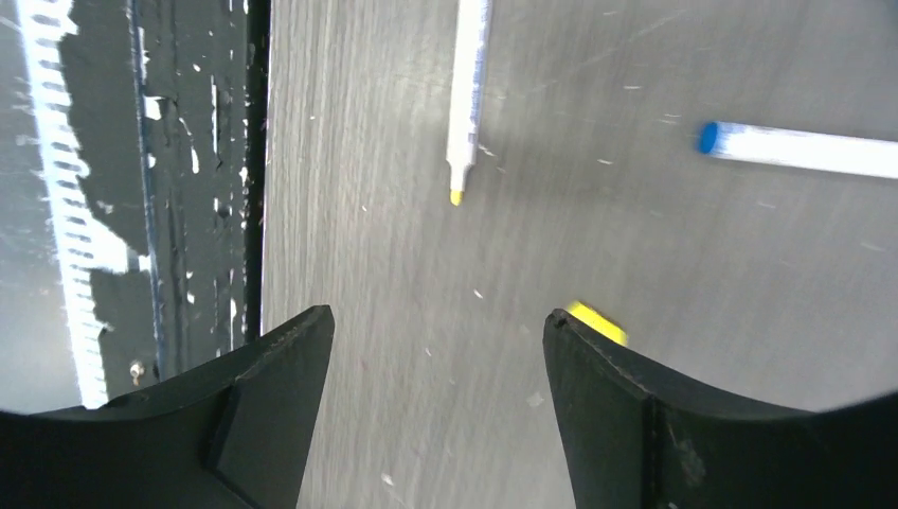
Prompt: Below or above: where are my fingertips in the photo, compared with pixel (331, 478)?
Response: Above.

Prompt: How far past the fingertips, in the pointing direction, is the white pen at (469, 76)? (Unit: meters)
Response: 0.118 meters.

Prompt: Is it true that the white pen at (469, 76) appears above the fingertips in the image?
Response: Yes.

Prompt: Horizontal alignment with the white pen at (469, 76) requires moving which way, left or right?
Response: Right.

